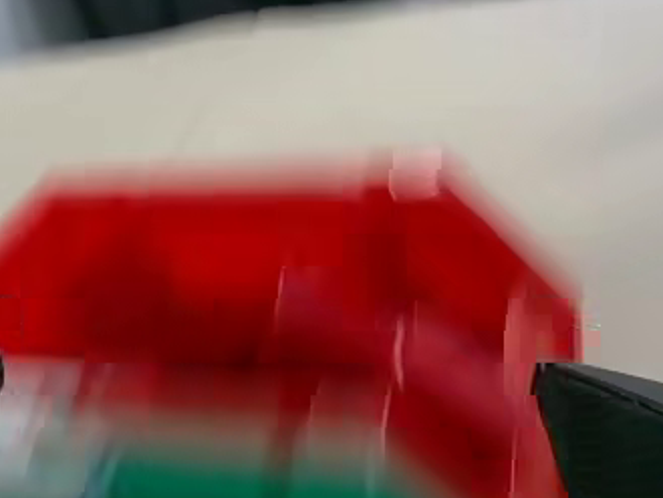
Which is closest to the camera between pixel <71, 454> and pixel <363, 289>? Use a full sentence.
The nearer to the camera, of pixel <71, 454> and pixel <363, 289>, is pixel <71, 454>.
What's the z-distance of pixel <619, 388> from the camera? Use a full sentence.
The estimated depth of pixel <619, 388> from the camera is 9 centimeters.
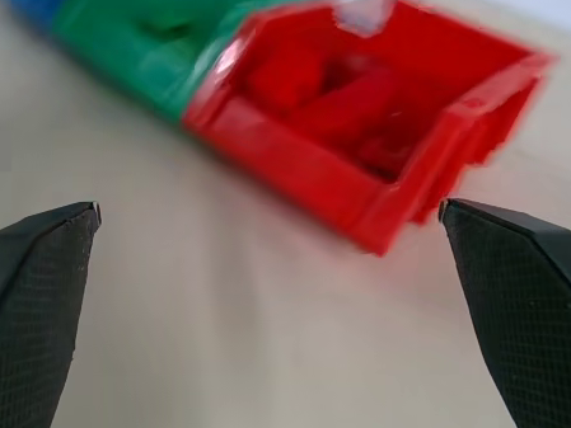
Which is closest to the camera between pixel <218, 400> and pixel <188, 285>? Use a full sentence.
The nearer to the camera, of pixel <218, 400> and pixel <188, 285>, is pixel <218, 400>.
What's the z-distance of pixel <368, 13> from the camera? Use a full sentence.
The estimated depth of pixel <368, 13> from the camera is 33 centimeters.
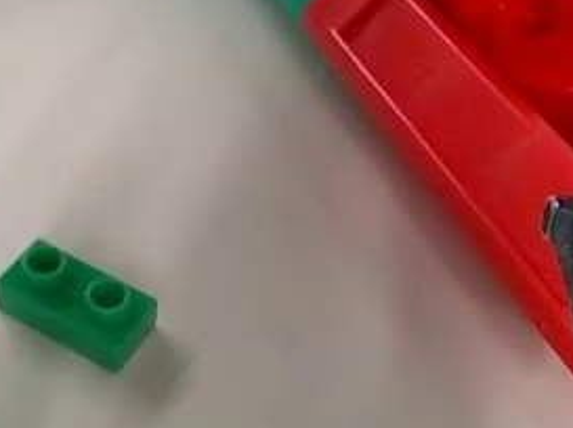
Which is closest to the camera between pixel <273, 227> and pixel <219, 376>? Use a full sentence.
The nearer to the camera, of pixel <273, 227> and pixel <219, 376>, is pixel <219, 376>.
What's the z-distance of pixel <259, 114> from the camera? Use a full sentence.
The estimated depth of pixel <259, 114> from the camera is 24 centimeters.
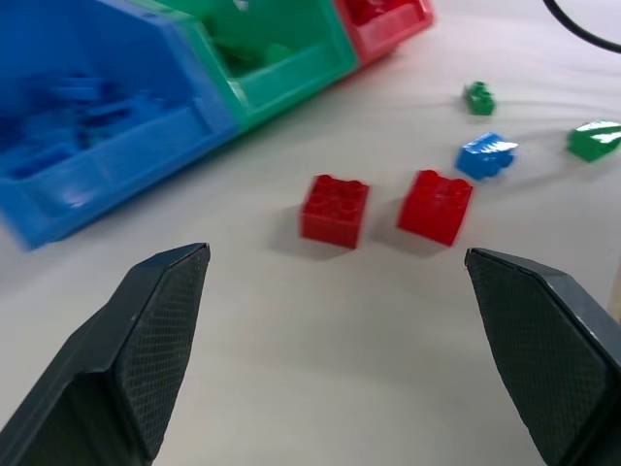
Which is closest to the camera between pixel <408, 221> and pixel <567, 155>? Use a full sentence.
The nearer to the camera, of pixel <408, 221> and pixel <567, 155>, is pixel <408, 221>.
What's the z-distance of pixel <467, 234> from the camera? Use a full sentence.
The estimated depth of pixel <467, 234> from the camera is 21 centimeters.
